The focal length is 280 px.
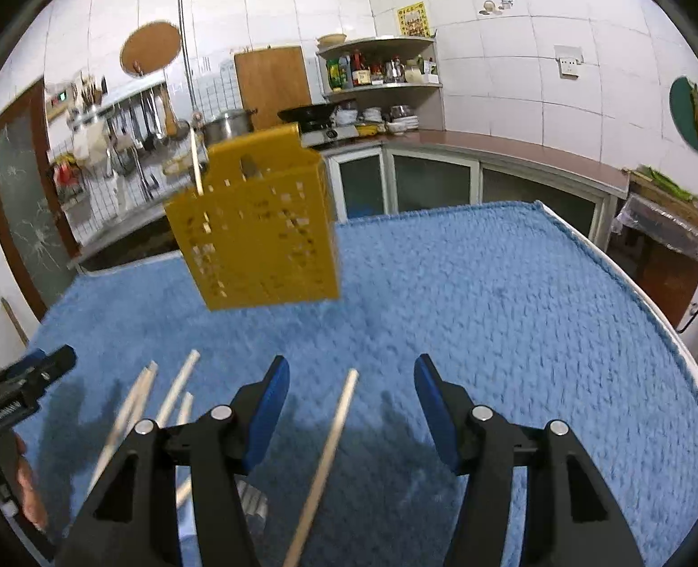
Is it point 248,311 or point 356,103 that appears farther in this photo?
point 356,103

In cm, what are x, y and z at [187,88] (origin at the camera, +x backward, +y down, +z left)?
(-102.8, -106.1, 87.4)

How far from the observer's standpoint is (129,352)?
23.5 cm

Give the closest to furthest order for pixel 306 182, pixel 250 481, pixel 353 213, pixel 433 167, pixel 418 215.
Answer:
pixel 250 481
pixel 306 182
pixel 418 215
pixel 433 167
pixel 353 213

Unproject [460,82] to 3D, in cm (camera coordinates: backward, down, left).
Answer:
(-120.6, -117.7, -64.9)

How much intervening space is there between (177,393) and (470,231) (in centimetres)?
38.6

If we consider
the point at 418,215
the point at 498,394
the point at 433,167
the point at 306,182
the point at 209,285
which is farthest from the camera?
the point at 433,167

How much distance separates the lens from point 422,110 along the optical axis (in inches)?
60.11

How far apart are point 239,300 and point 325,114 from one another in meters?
1.256

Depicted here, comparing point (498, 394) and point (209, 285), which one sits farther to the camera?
point (209, 285)

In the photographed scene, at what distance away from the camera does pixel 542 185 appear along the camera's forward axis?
2.332 ft

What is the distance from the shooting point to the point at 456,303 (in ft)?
0.793

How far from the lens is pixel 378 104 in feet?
5.195

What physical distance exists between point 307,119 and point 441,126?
87.1 centimetres

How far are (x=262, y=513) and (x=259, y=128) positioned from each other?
5.529 feet

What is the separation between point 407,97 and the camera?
1543mm

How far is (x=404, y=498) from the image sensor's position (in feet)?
0.383

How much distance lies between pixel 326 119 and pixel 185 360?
4.392 ft

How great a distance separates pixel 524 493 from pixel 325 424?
13.7cm

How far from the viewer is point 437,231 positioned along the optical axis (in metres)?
0.360

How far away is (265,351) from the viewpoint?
0.733ft

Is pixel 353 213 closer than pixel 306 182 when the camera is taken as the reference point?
No

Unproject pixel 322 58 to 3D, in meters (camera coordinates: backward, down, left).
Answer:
(-1.347, -1.457, 0.173)
